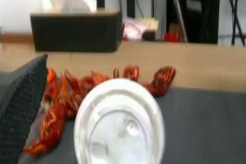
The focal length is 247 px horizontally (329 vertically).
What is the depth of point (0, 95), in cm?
8.8
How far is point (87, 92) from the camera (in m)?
0.399
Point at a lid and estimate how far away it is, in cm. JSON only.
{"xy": [119, 135], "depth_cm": 23.4}
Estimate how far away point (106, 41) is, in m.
0.630
